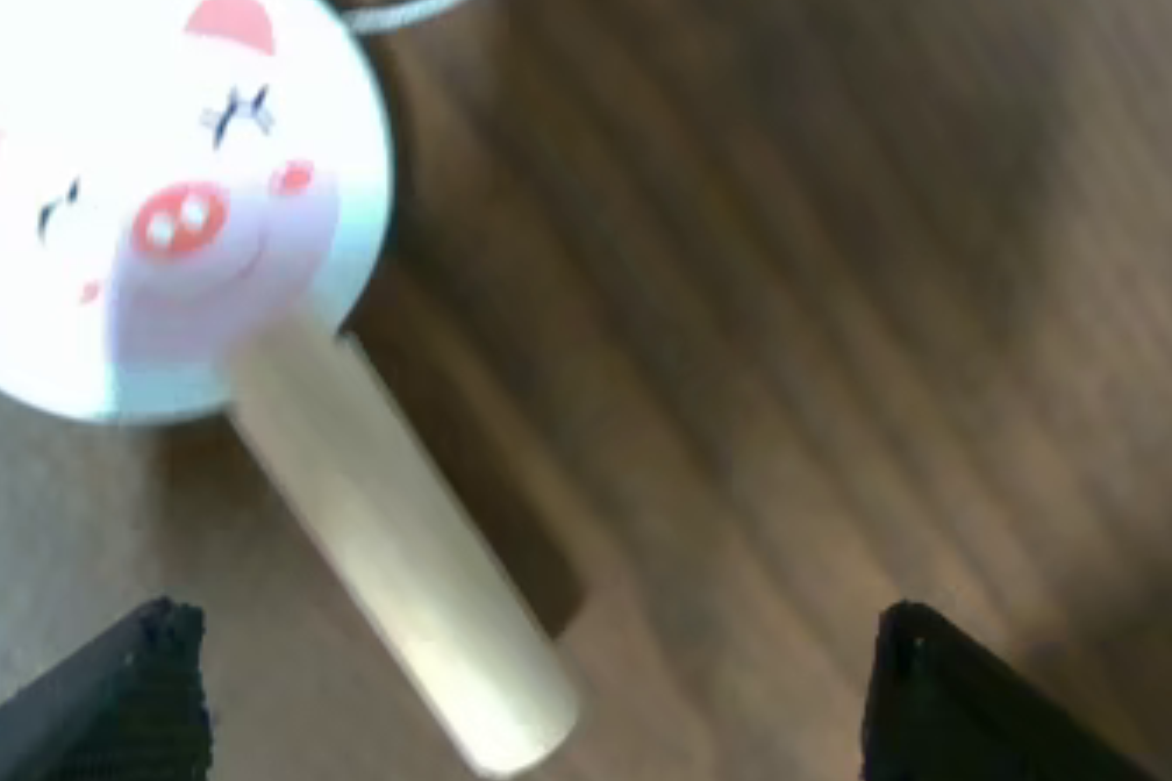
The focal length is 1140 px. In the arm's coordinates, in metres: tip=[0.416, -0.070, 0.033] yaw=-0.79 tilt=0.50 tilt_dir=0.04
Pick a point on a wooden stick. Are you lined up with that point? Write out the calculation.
Wooden stick: at (319, 420)
Spot straight below the gripper: (408, 545)
Error right in the picture ≈ -0.010 m
Error up in the picture ≈ 0.014 m
Picture right, in the arm's axes = (cos(yaw), sin(yaw)) = (cos(-0.79), sin(-0.79)) = (0.704, -0.710)
Picture up, in the arm's axes = (-sin(yaw), cos(yaw)) = (0.710, 0.704)
Move = error right × picture right + error up × picture up = -0.010 × (0.704, -0.710) + 0.014 × (0.710, 0.704) = (0.003, 0.017) m
Target = tip + move = (0.416, -0.070) + (0.003, 0.017) = (0.419, -0.053) m
Length of the move = √(0.003² + 0.017²) = 0.017 m
Lined up (within 0.02 m)? 0.017 < 0.02, so yes
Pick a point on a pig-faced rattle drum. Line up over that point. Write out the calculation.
Pig-faced rattle drum: at (134, 141)
Spot straight below the gripper: (408, 545)
Error right in the picture ≈ -0.028 m
Error up in the picture ≈ 0.044 m
Picture right, in the arm's axes = (cos(yaw), sin(yaw)) = (cos(-0.79), sin(-0.79)) = (0.704, -0.710)
Picture up, in the arm's axes = (-sin(yaw), cos(yaw)) = (0.710, 0.704)
Move = error right × picture right + error up × picture up = -0.028 × (0.704, -0.710) + 0.044 × (0.710, 0.704) = (0.012, 0.051) m
Target = tip + move = (0.416, -0.070) + (0.012, 0.051) = (0.428, -0.019) m
Length of the move = √(0.012² + 0.051²) = 0.052 m
Lined up to begin with (within 0.02 m)? 0.052 ≥ 0.02, so no
